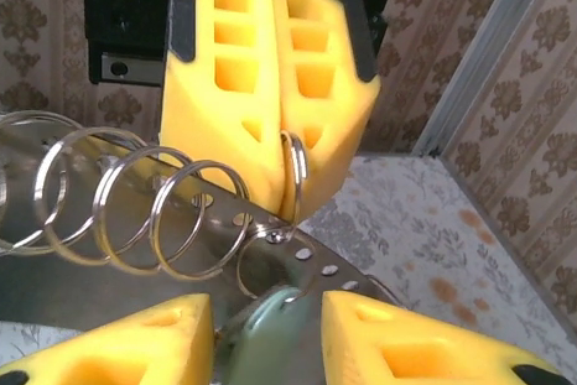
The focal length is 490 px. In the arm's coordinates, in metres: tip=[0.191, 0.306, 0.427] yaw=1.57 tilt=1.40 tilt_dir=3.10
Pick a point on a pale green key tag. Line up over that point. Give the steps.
Pale green key tag: at (265, 342)
Going straight down, the gripper lands at: (266, 319)
Error right in the image ≈ 0.001 m
Error up in the image ≈ -0.001 m
Image right, in the arm's axes = (cos(yaw), sin(yaw)) = (cos(1.57), sin(1.57)) = (0.001, 1.000)
Image up, in the arm's axes = (-sin(yaw), cos(yaw)) = (-1.000, 0.001)
Move = error right * image right + error up * image up = 0.001 * (0.001, 1.000) + (-0.001) * (-1.000, 0.001) = (0.001, 0.001) m
New position = tip + move = (0.191, 0.306) + (0.001, 0.001) = (0.192, 0.307) m
Length of the move = sqrt(0.001^2 + 0.001^2) = 0.001 m
Lined up to begin with (within 0.02 m)? 0.001 < 0.02, so yes
